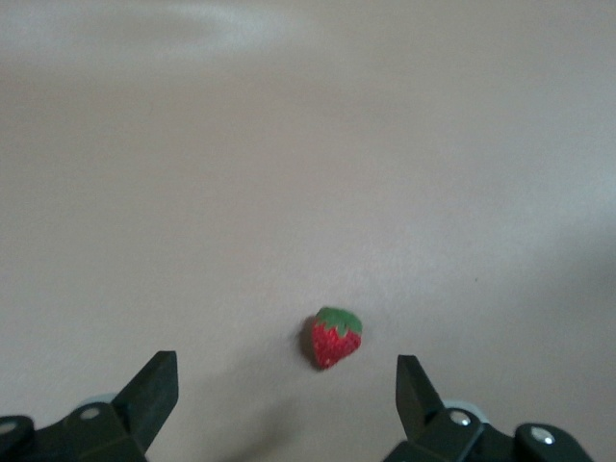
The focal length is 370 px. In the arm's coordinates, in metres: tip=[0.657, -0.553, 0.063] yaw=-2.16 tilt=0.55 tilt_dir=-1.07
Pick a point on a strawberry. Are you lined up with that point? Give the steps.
Strawberry: pixel (336, 338)
Where the gripper would land: (265, 379)
Gap right in the image ≈ 0.037 m
Gap up in the image ≈ 0.021 m
Image right, in the arm's axes = (cos(yaw), sin(yaw)) = (cos(-2.16), sin(-2.16)) = (-0.556, -0.831)
Image up, in the arm's axes = (-sin(yaw), cos(yaw)) = (0.831, -0.556)
Move = gap right × image right + gap up × image up = 0.037 × (-0.556, -0.831) + 0.021 × (0.831, -0.556) = (-0.003, -0.042) m
Goal = tip + move = (0.657, -0.553) + (-0.003, -0.042) = (0.654, -0.595) m
Distance to move = √((-0.003)² + (-0.042)²) = 0.042 m
Lined up (within 0.02 m)? 0.042 ≥ 0.02, so no
